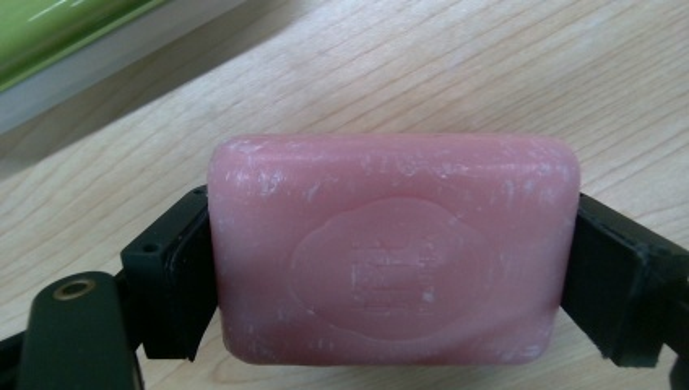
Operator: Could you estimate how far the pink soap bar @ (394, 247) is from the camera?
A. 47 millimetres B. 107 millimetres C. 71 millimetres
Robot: C. 71 millimetres
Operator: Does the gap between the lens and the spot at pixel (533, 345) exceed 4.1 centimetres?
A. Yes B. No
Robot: A. Yes
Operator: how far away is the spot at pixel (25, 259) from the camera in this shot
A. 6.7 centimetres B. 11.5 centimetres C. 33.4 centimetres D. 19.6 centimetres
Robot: B. 11.5 centimetres
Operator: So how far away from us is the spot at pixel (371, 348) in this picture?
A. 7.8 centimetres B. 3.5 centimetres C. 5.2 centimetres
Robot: A. 7.8 centimetres
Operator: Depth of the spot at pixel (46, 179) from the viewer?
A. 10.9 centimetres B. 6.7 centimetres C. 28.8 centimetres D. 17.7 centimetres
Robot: A. 10.9 centimetres
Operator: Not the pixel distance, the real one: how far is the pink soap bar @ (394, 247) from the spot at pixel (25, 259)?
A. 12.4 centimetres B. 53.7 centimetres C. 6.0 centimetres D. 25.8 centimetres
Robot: A. 12.4 centimetres
